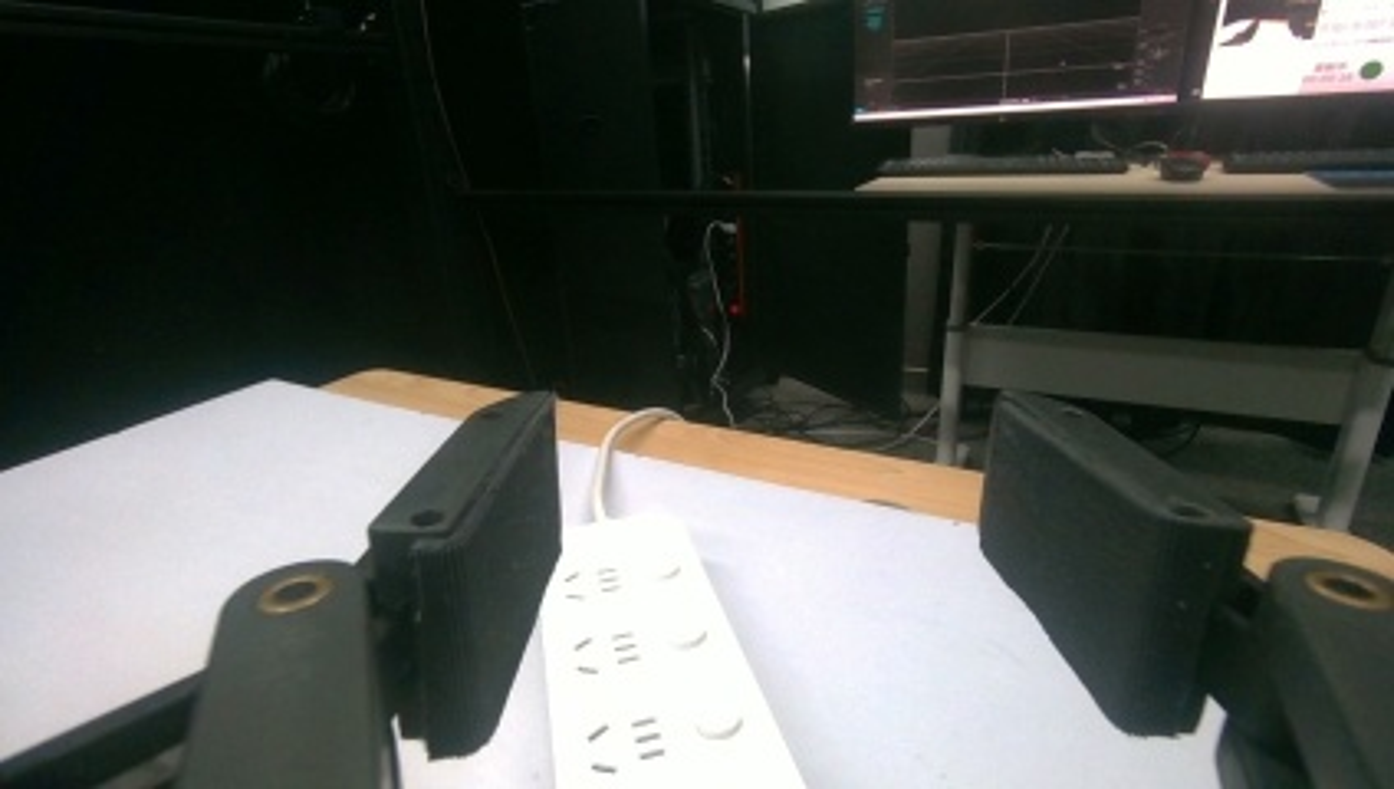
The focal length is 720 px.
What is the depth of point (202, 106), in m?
1.156
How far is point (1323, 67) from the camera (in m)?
1.210
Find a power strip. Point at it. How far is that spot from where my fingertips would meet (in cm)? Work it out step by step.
Where the fingertips would meet: at (753, 449), depth ≈ 11.2 cm
Power strip: at (655, 698), depth ≈ 23.0 cm
Forward = object depth - fingertip depth = 23.0 - 11.2 = 11.8 cm
Right of the fingertips ≈ -2.2 cm
Down from the fingertips ≈ 8.9 cm
Total distance = sqrt(forward^2 + right^2 + down^2) = sqrt(11.8^2 + (-2.2)^2 + 8.9^2) = 14.9 cm
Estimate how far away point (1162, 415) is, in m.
1.865
